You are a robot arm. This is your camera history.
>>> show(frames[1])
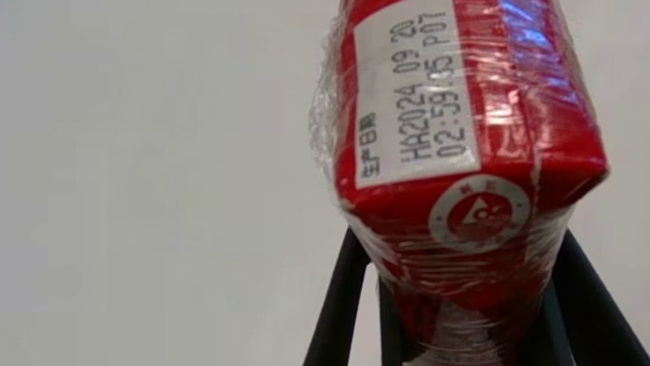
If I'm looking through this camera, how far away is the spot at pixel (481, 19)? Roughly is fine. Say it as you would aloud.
Three inches

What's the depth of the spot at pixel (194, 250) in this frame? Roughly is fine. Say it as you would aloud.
Nine inches

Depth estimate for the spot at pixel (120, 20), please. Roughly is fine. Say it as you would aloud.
Twelve inches

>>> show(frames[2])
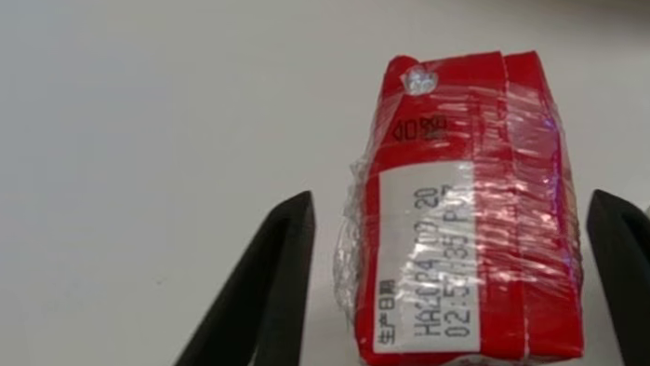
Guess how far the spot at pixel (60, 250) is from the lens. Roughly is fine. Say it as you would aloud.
Seven inches

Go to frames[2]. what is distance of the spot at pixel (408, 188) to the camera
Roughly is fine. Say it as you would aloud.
Three inches

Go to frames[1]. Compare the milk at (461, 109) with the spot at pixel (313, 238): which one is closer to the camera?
The milk at (461, 109)

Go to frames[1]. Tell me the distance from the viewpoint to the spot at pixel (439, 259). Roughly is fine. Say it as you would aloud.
Three inches

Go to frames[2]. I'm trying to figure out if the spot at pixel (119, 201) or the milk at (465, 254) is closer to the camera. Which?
The milk at (465, 254)

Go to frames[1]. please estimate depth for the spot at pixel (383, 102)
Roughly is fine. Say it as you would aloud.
Three inches

